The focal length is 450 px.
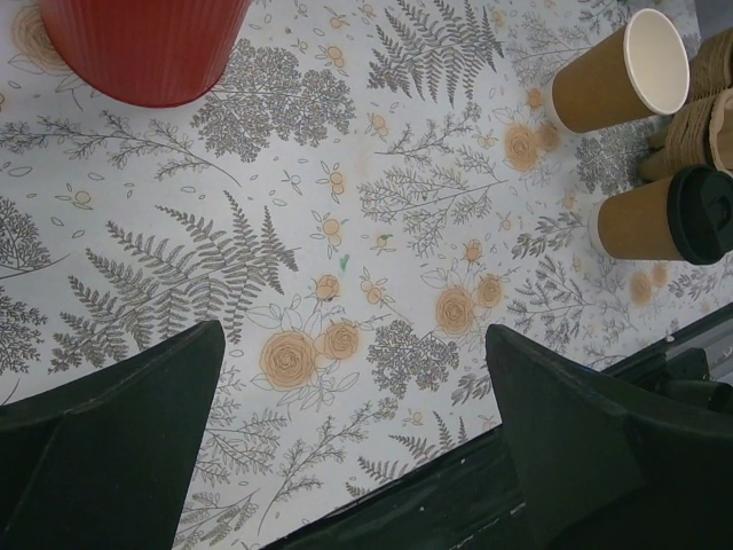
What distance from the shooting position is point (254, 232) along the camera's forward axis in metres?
0.302

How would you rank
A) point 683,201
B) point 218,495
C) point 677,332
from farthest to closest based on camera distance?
point 677,332 → point 683,201 → point 218,495

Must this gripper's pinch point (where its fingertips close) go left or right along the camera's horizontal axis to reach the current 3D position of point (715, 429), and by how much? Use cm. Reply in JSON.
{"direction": "right", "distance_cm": 5.3}

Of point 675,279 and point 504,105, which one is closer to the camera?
point 504,105

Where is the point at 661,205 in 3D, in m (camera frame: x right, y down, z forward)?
(0.260, -0.063, 0.381)

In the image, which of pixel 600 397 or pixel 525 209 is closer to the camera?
pixel 600 397

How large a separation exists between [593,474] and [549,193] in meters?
0.398

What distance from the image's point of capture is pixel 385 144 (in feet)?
1.155

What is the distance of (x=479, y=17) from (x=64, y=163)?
360 millimetres

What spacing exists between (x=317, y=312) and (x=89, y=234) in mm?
149

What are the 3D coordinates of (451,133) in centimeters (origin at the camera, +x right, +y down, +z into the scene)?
(8.1, -12.4, 38.3)

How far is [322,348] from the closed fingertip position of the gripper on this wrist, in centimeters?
17.5

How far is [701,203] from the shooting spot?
1.193 ft

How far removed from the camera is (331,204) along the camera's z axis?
32.8 cm

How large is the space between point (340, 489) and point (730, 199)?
407mm

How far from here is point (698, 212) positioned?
365mm

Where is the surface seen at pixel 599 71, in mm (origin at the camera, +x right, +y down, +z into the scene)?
(204, -175, 374)

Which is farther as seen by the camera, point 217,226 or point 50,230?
point 217,226

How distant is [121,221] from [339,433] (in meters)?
0.201

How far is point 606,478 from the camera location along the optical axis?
78 millimetres

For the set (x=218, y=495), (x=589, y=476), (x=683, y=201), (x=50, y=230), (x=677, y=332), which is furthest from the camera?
(x=677, y=332)

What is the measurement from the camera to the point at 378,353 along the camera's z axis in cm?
34.0

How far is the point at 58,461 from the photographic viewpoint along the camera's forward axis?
69 millimetres

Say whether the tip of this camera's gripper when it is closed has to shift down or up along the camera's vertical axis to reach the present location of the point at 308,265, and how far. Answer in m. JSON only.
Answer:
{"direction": "up", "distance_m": 0.028}

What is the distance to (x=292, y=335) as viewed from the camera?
0.310 meters

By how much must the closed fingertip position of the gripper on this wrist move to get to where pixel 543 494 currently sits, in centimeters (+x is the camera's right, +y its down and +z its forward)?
(4.5, 3.2, -4.5)

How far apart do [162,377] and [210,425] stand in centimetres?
19.7
